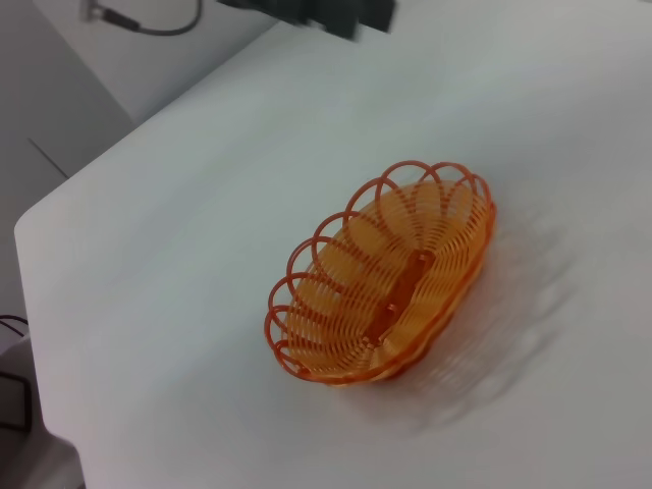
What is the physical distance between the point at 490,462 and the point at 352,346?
117 millimetres

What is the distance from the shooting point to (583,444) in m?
0.318

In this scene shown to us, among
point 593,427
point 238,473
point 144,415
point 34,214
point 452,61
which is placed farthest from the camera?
point 34,214

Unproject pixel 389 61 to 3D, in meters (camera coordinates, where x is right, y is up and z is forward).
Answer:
(0.062, 0.202, 0.678)

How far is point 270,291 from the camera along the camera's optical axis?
1.676 ft

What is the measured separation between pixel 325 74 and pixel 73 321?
1.274ft

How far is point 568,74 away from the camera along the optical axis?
52.2cm

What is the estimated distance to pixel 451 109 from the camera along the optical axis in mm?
565

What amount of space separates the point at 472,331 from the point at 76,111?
868 mm

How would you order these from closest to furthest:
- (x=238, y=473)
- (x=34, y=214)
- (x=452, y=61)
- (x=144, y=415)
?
1. (x=238, y=473)
2. (x=144, y=415)
3. (x=452, y=61)
4. (x=34, y=214)

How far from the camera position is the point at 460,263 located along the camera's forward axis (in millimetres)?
402

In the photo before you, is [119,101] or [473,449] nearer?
[473,449]

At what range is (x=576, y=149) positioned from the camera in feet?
1.509

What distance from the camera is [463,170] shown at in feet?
1.538

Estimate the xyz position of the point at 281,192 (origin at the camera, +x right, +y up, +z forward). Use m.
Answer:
(-0.050, 0.053, 0.605)

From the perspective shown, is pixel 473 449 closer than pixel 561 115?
Yes

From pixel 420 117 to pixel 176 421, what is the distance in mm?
341

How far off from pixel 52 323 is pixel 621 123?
0.555 m

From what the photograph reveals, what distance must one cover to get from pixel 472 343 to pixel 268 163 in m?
0.341

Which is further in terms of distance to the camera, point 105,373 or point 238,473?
point 105,373

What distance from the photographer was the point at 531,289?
39.5 cm

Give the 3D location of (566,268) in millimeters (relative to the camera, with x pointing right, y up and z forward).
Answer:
(148, -14, 394)

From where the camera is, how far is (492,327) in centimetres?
38.9
